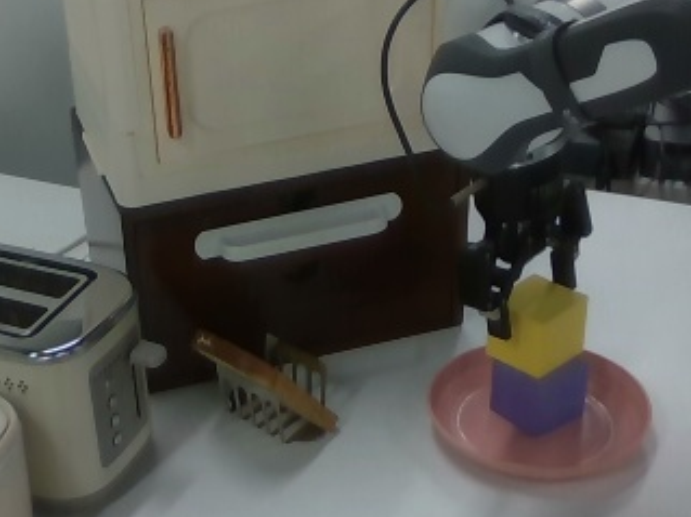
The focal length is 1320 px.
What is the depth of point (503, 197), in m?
1.103
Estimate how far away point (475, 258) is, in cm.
111.6
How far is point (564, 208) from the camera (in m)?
1.188
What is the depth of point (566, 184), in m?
1.171
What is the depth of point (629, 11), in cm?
80.0
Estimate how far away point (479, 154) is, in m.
0.948
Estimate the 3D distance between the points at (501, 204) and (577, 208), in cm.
10.8
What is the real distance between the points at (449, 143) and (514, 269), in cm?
21.6
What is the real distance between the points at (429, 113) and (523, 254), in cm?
22.8
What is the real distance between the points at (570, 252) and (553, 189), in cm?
10.6
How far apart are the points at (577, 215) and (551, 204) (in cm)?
8.5
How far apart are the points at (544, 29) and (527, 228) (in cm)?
24.3
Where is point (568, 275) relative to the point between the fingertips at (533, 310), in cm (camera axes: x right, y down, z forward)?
3.3, -3.2, 0.6
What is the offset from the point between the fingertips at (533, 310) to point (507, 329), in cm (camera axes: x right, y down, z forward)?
-3.3, 1.7, -3.5
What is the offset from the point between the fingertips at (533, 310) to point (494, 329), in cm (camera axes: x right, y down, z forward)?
-4.4, 1.7, -3.5
